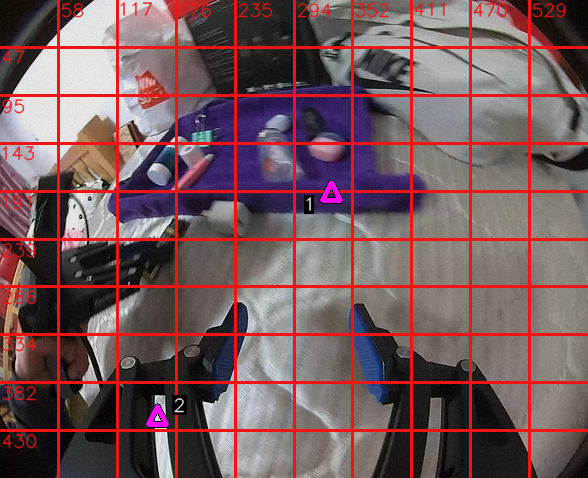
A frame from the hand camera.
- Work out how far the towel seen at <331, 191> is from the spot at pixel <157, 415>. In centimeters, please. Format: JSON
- {"value_cm": 25.4}
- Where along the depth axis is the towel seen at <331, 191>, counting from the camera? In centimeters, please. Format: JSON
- {"value_cm": 16.9}
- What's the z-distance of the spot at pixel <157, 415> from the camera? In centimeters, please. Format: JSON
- {"value_cm": 13.6}
